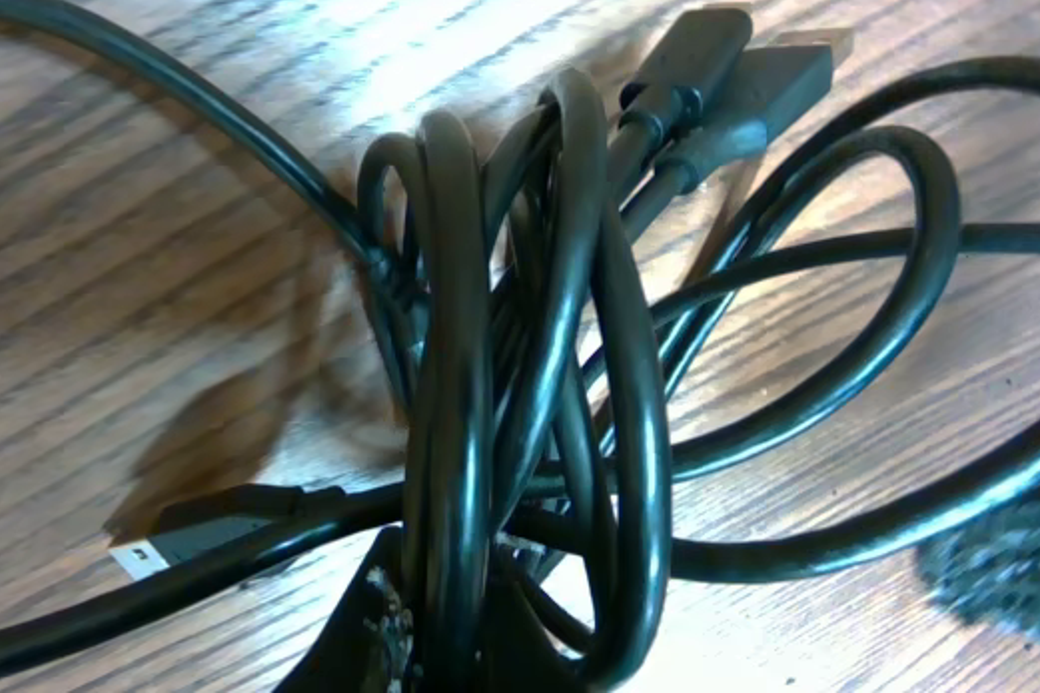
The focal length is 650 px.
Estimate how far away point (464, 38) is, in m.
0.114
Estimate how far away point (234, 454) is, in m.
0.125
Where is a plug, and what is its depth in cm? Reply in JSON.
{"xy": [777, 84], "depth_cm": 11.1}
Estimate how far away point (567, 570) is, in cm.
15.8
